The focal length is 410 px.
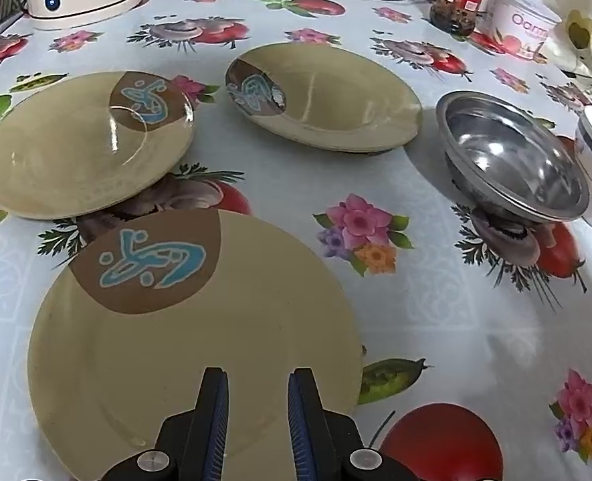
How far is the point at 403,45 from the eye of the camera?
420 mm

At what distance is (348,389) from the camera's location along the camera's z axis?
164mm

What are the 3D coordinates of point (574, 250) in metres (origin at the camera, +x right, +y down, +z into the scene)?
(0.213, 0.002, 0.261)

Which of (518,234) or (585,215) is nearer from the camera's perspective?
(518,234)

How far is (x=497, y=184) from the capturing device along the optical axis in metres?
0.22

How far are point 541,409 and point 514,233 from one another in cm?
12.3

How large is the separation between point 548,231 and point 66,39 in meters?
0.48

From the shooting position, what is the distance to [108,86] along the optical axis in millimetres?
270

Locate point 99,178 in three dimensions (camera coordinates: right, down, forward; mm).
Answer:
(-116, -39, 223)

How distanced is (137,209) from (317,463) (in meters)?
0.18

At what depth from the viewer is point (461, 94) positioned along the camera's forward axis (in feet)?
0.93

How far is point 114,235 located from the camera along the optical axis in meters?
0.19

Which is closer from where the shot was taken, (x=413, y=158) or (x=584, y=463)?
(x=584, y=463)

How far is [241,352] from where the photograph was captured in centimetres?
17.8

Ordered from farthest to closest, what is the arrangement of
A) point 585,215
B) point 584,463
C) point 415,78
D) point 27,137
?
point 415,78 → point 585,215 → point 27,137 → point 584,463

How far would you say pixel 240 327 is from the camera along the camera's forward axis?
185 mm

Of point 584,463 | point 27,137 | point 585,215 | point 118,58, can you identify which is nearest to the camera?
point 584,463

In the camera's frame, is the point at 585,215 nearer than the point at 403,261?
No

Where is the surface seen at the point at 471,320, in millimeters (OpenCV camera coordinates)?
(98, 42, 210)

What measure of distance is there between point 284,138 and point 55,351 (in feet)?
0.64

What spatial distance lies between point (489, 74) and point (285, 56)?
0.856ft

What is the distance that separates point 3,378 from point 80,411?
0.05m

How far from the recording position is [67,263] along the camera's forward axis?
19.4cm
